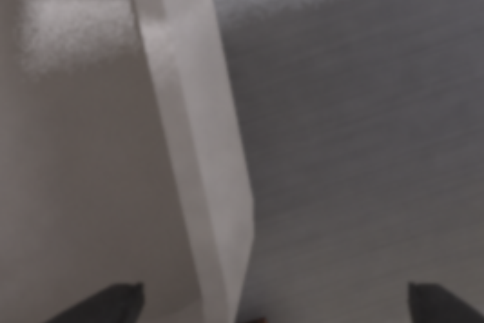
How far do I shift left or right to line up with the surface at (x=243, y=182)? left 10 mm
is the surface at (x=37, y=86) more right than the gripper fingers no
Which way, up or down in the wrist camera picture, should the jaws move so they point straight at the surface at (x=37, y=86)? up
